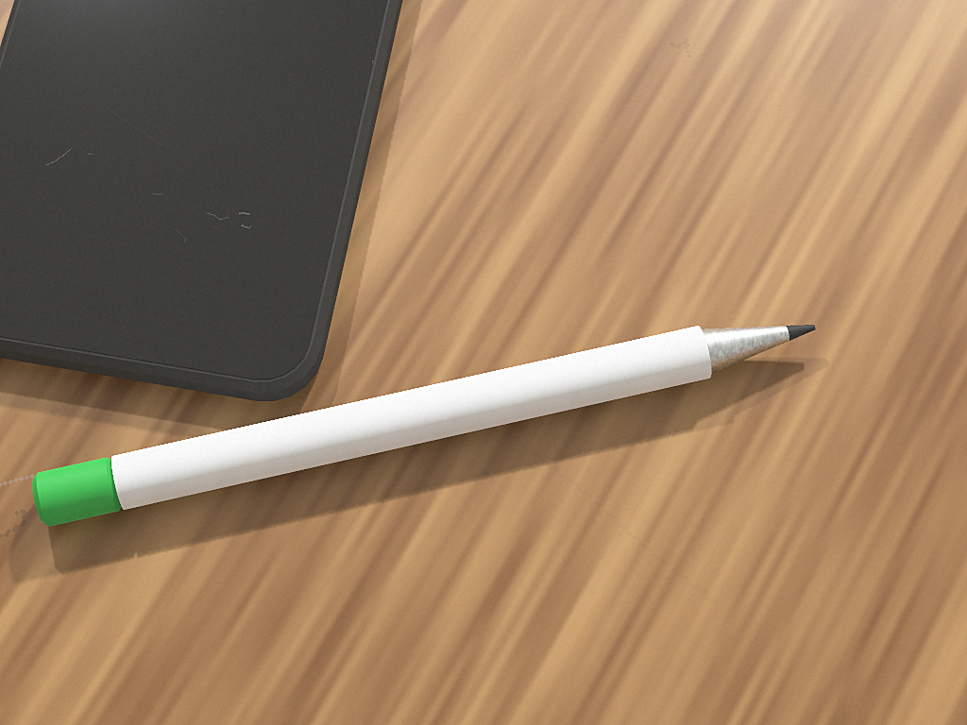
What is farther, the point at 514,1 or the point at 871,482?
the point at 514,1

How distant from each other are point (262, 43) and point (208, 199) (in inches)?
1.39

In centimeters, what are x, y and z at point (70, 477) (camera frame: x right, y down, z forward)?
(-7.4, 2.1, 33.7)

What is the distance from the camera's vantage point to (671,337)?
34.7 centimetres

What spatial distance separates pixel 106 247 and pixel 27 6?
0.056m

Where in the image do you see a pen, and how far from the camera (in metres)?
(396,420), 0.341 metres

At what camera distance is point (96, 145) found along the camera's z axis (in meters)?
0.363

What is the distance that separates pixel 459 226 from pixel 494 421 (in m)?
0.044

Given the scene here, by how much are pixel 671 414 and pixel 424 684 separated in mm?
69

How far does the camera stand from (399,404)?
1.122 feet

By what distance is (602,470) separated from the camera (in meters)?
0.348

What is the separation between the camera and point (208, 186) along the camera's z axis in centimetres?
35.9

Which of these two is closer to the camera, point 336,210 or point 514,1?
point 336,210

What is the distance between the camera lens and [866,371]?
354 millimetres

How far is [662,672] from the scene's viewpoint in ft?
1.097

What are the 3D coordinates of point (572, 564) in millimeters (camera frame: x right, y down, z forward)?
(16, 37, 341)

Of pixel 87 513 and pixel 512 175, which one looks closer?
pixel 87 513

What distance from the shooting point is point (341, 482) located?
13.66 inches
